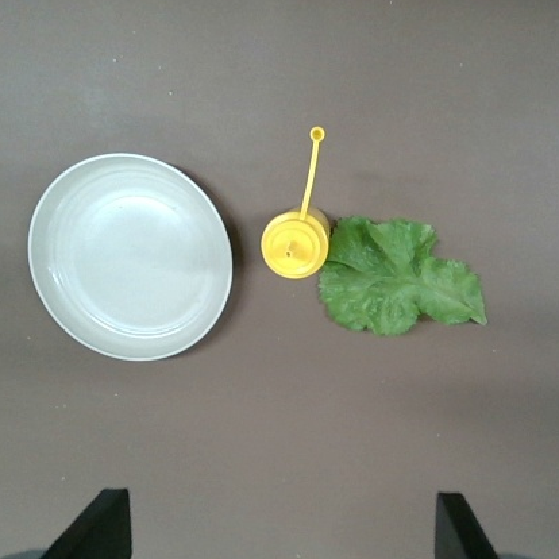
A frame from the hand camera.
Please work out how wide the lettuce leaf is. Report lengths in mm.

Something like 107 millimeters.

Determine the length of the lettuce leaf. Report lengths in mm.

About 151 millimeters, I think.

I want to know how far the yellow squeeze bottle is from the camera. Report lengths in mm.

Roughly 356 millimeters from the viewpoint.

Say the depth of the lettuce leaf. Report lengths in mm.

Maybe 501 millimeters.

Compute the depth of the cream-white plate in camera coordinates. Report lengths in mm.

Approximately 514 millimeters.

